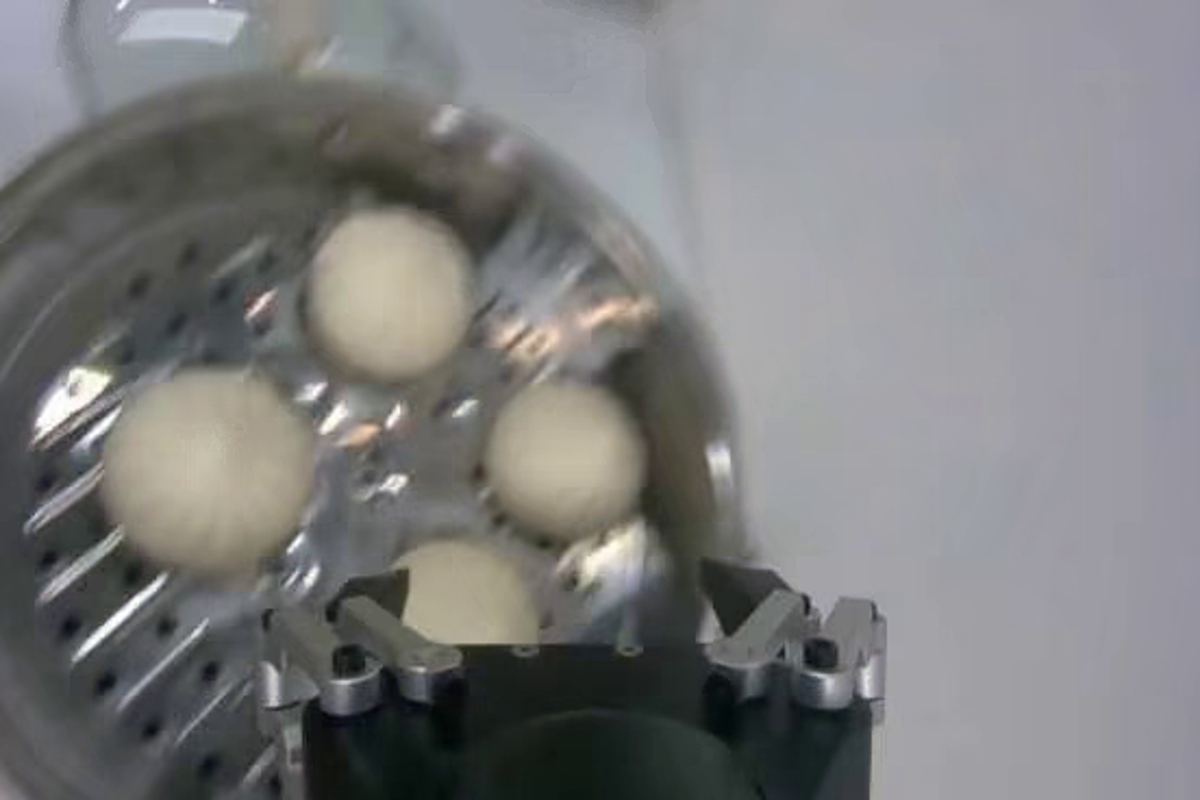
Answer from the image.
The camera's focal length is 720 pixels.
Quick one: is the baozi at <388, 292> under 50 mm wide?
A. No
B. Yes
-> A
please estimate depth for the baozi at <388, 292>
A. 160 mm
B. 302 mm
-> B
